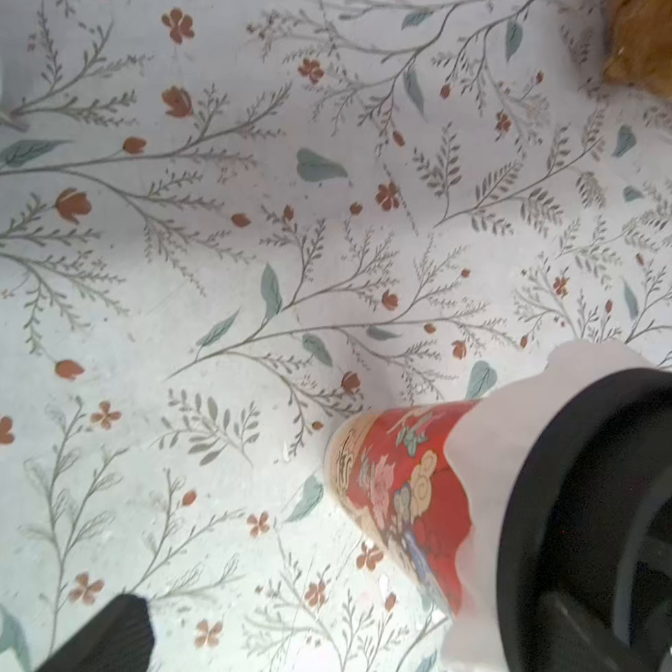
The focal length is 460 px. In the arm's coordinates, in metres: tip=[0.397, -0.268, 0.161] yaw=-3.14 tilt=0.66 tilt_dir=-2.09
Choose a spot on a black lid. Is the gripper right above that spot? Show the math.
Black lid: pixel (617, 517)
Spot straight below the gripper: (245, 487)
Offset right in the picture ≈ 0.041 m
Offset up in the picture ≈ 0.022 m (as if seen from straight overhead; perspective puts the point's pixel below the landing spot)
Picture right, in the arm's axes = (cos(yaw), sin(yaw)) = (cos(-3.14), sin(-3.14)) = (-1.000, -0.002)
Picture up, in the arm's axes = (-sin(yaw), cos(yaw)) = (0.002, -1.000)
Move = offset right * picture right + offset up * picture up = 0.041 * (-1.000, -0.002) + 0.022 * (0.002, -1.000) = (-0.041, -0.022) m
Target = tip + move = (0.397, -0.268) + (-0.041, -0.022) = (0.356, -0.290) m
Distance to move = sqrt((-0.041)^2 + (-0.022)^2) = 0.047 m
Lined up (within 0.02 m)? 0.047 >= 0.02, so no
